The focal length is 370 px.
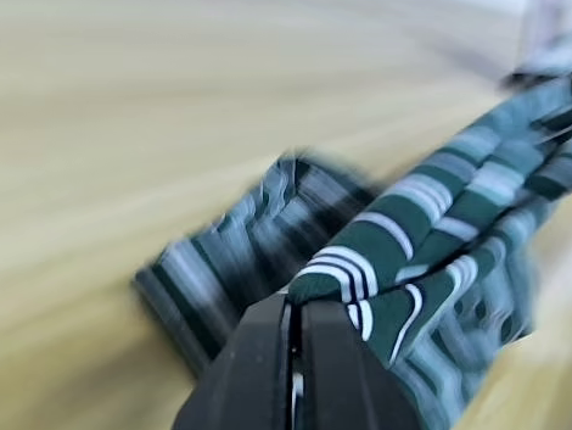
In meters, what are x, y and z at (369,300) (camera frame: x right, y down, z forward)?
(0.026, 0.027, 0.114)

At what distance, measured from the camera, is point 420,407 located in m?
0.166

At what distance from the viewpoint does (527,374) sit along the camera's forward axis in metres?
0.232

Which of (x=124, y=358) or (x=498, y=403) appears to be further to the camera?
(x=498, y=403)

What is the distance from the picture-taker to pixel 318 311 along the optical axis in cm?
8.2

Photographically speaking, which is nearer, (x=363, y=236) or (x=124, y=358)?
(x=363, y=236)

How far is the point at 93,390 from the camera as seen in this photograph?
0.484ft

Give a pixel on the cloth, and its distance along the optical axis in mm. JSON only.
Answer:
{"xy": [425, 243], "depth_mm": 147}

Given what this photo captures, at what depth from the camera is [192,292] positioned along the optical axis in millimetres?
183

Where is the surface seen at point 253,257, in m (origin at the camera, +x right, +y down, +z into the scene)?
(-0.018, 0.024, 0.207)

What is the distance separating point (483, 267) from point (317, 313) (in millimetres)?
105

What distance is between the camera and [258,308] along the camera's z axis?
0.277 feet

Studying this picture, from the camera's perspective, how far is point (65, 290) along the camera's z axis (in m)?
0.178

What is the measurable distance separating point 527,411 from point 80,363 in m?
0.252

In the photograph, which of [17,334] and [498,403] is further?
[498,403]

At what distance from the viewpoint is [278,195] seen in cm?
25.1

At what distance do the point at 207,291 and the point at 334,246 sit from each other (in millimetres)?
89

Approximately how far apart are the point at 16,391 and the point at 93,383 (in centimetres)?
2.7
